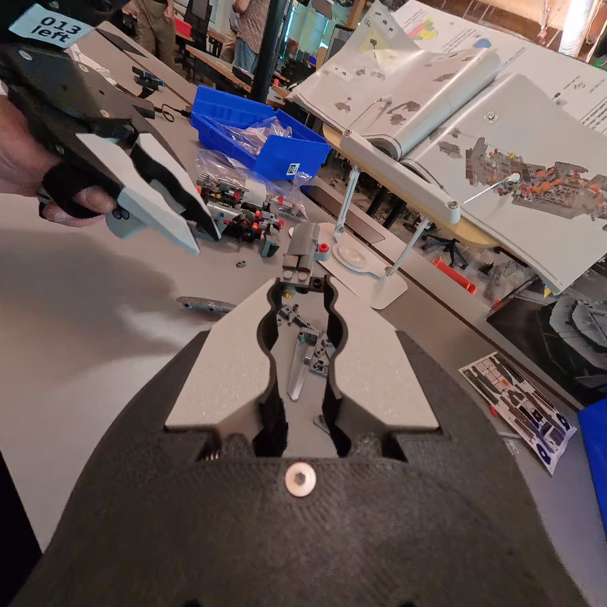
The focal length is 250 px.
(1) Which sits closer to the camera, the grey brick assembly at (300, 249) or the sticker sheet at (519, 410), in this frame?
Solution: the grey brick assembly
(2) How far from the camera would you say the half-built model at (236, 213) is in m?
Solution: 0.349 m
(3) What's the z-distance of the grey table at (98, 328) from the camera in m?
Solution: 0.219 m
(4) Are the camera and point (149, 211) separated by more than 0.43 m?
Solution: no
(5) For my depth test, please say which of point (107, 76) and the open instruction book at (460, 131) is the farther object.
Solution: point (107, 76)
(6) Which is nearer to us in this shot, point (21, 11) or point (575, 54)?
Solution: point (21, 11)
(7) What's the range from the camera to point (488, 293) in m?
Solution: 3.077 m
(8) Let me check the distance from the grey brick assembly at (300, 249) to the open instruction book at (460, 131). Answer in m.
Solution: 0.348 m
